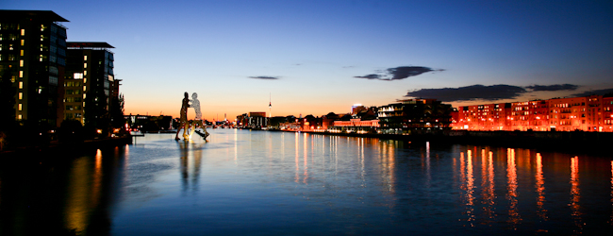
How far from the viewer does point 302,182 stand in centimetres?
3039

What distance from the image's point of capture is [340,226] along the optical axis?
16.7 meters

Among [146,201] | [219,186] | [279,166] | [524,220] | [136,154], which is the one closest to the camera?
[524,220]

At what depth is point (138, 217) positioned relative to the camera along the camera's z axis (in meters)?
18.0

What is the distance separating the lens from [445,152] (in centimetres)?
7056

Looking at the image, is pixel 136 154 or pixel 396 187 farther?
pixel 136 154

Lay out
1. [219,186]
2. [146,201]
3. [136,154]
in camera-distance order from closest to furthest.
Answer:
[146,201], [219,186], [136,154]

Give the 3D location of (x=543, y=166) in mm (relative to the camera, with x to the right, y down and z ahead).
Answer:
(26038, 5332, 44469)

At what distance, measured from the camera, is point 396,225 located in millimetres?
17047

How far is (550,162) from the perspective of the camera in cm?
4956

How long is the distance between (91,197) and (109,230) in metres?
8.50

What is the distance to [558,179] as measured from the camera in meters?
32.8

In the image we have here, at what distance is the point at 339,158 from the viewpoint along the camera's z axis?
188ft

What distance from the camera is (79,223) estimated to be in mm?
16578

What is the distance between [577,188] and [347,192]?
16.3m

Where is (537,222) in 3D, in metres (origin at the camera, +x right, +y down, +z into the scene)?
(9.93, 4.49, 17.44)

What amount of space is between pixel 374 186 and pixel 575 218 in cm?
1261

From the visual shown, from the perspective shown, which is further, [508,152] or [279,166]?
[508,152]

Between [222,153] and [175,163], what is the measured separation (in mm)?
20283

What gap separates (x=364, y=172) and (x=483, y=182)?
10.8 metres

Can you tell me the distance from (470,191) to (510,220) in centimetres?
883

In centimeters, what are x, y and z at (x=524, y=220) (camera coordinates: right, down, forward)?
(958, 449, 1778)

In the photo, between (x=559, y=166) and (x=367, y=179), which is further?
(x=559, y=166)
